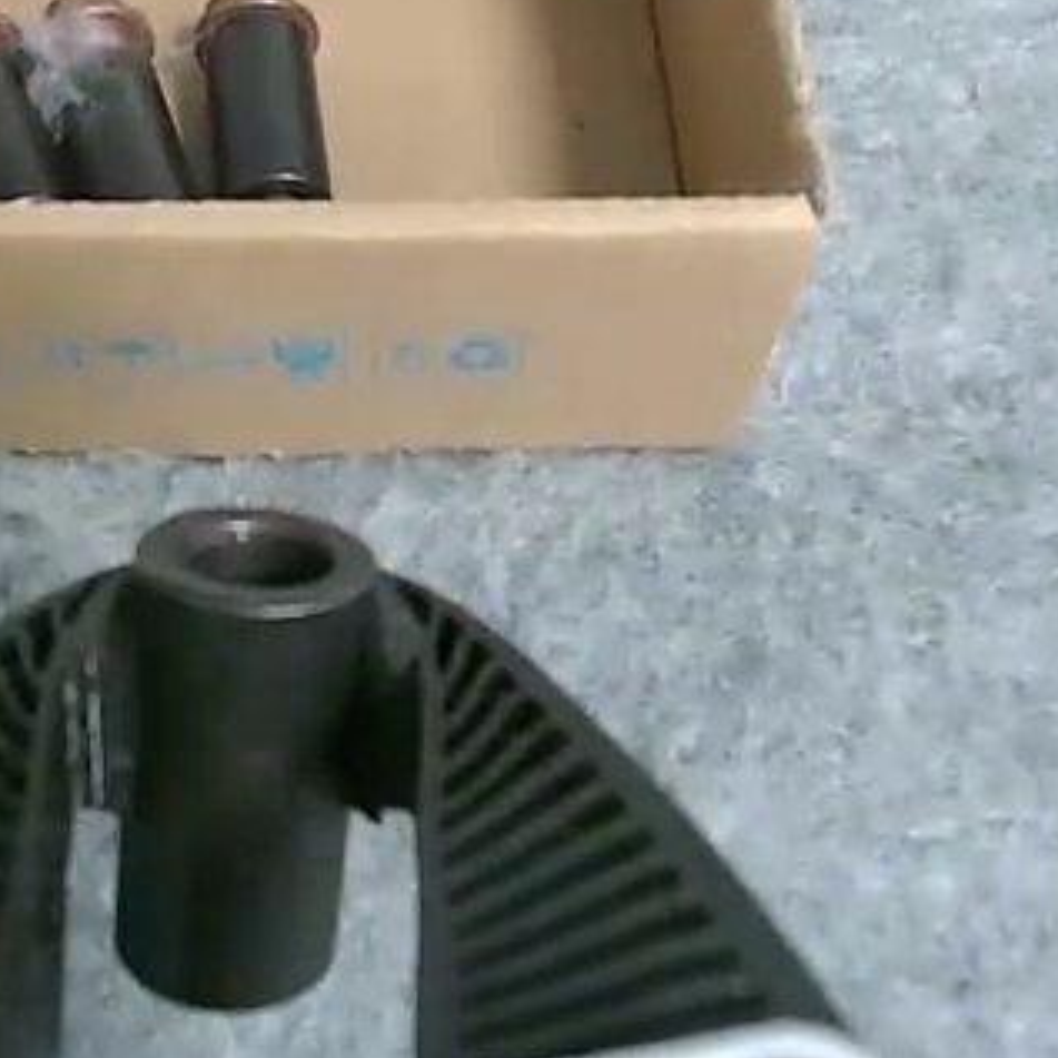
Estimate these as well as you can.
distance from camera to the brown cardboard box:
0.188m
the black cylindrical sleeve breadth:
0.016m
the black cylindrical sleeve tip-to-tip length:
0.040m
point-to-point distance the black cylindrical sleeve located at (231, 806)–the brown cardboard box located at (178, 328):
0.081m
